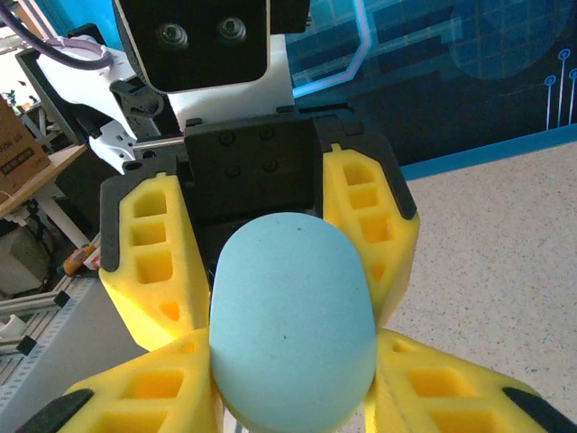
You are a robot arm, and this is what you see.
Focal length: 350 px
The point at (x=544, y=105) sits 65 centimetres from the camera.
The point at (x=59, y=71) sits 34 centimetres from the camera.
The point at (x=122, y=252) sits 11 centimetres from the camera.
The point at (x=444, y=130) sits 70 centimetres from the camera.
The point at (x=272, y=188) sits 16 centimetres from the camera.
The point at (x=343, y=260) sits 9 centimetres from the camera.
